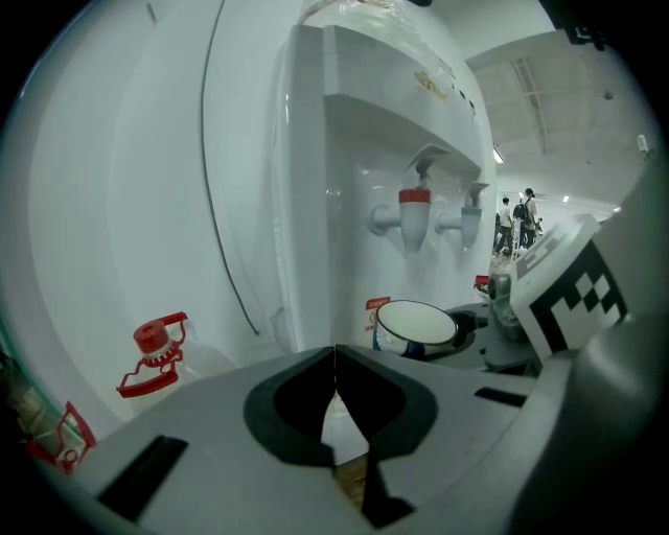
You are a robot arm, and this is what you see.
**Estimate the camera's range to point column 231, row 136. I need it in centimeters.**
23.2 cm

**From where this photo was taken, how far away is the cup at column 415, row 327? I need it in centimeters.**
14.4 cm

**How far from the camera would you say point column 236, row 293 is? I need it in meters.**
0.325 m

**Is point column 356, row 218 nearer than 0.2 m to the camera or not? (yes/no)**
yes

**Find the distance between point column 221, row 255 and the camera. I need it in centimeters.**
29.2 cm

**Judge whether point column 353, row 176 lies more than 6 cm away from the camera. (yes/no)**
yes

